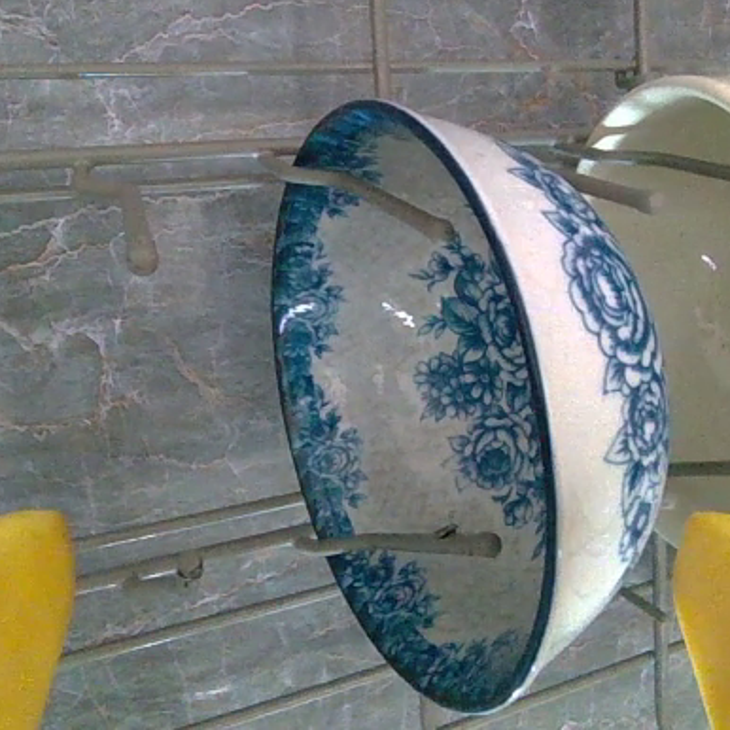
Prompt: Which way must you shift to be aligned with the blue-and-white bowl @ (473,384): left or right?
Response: right

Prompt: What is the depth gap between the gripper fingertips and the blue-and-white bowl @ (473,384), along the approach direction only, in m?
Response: 0.087 metres

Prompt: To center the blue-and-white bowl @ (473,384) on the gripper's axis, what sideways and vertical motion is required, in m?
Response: right 0.025 metres, then down 0.035 metres

